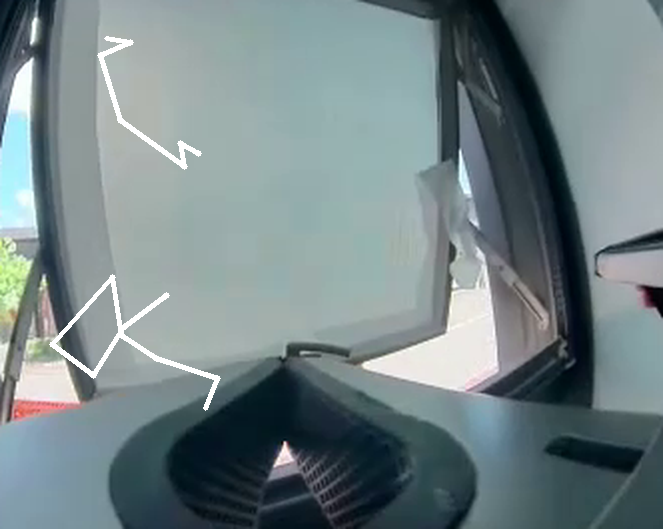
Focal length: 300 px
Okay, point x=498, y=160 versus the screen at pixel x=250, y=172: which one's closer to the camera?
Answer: The screen at pixel x=250, y=172.
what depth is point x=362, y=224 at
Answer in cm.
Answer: 60.8 cm.
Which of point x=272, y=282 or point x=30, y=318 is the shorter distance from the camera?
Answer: Point x=30, y=318.
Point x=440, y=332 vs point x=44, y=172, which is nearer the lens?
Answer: Point x=44, y=172.
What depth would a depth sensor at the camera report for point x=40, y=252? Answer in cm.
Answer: 33.8 cm.
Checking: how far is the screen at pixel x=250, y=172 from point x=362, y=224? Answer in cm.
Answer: 24.8 cm.
